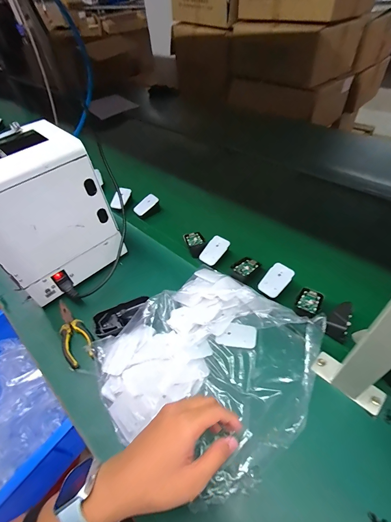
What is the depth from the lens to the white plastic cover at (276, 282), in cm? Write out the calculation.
Opposite edges: (286, 266), (265, 295)
Physical size across the line of sight ≈ 7.1 cm
Apparent size = √((286 - 265)² + (295 - 266)²) = 36 px
Focal length ≈ 270 px
Depth = focal length × physical size / apparent size = 270 × 7.1 / 36 = 53.2 cm
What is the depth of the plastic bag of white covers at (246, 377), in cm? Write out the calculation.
Opposite edges: (249, 287), (124, 443)
Physical size across the line of sight ≈ 32.4 cm
Apparent size = √((249 - 124)² + (443 - 287)²) = 200 px
Depth = focal length × physical size / apparent size = 270 × 32.4 / 200 = 43.7 cm
